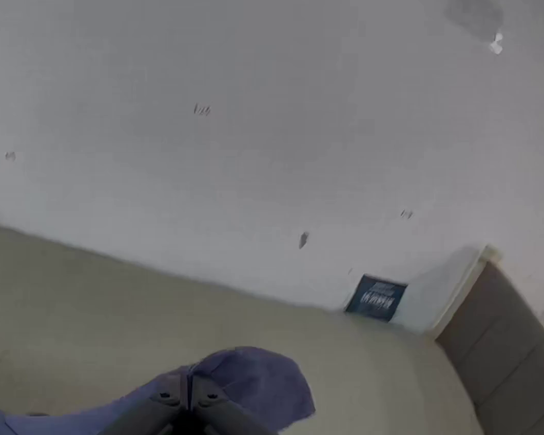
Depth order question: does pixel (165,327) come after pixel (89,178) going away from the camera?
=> no
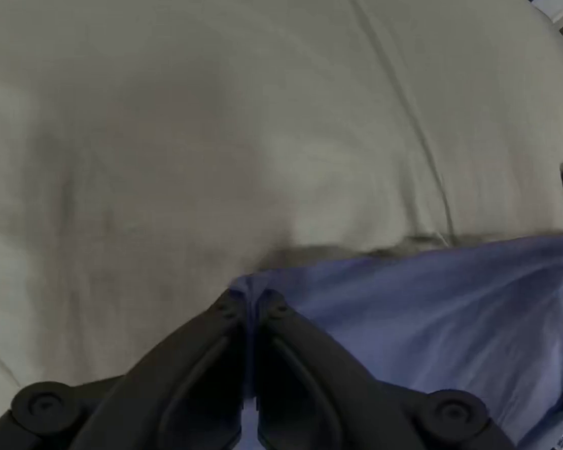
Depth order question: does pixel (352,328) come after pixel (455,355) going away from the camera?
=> no
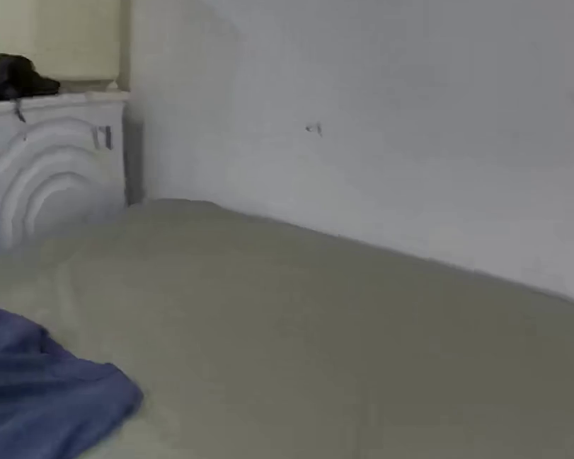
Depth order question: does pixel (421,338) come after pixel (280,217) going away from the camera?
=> no
